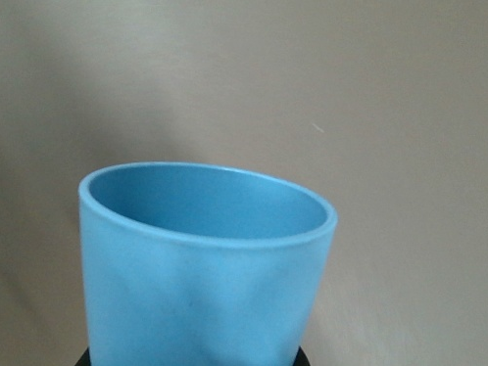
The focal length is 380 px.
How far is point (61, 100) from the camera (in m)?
0.306
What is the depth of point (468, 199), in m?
0.290
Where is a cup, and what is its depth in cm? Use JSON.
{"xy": [205, 255], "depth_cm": 9.2}
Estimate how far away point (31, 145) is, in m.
0.305
